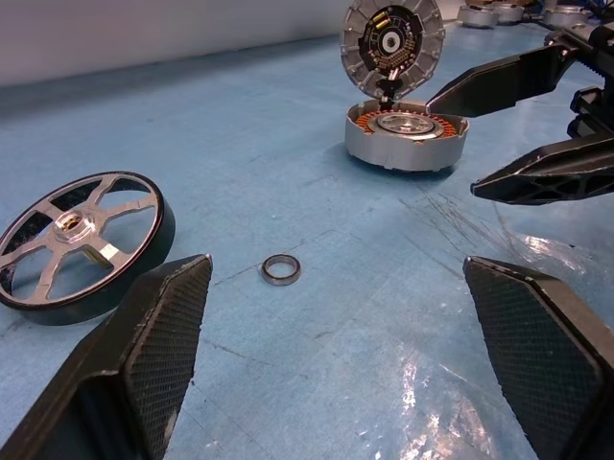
The z-distance from the camera to the point at [370, 249] is 21.6 cm.
Between the point at [128, 124] and the point at [183, 311], the one that lies farther from the camera is the point at [128, 124].
The point at [129, 219] appears at a camera distance of 23.3 cm.
The distance between the lens and the point at [101, 283] is 15.7 cm.
The distance between the lens and the point at [261, 155] is 30.9 cm.
